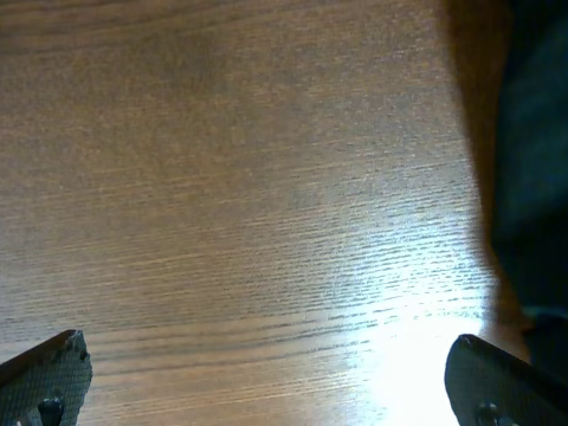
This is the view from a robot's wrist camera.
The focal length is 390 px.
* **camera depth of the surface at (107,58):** 15.9 centimetres
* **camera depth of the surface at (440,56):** 17.2 centimetres
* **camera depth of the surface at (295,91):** 17.1 centimetres
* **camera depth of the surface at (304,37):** 16.4 centimetres
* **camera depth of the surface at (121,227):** 18.3 centimetres
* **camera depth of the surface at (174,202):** 18.1 centimetres
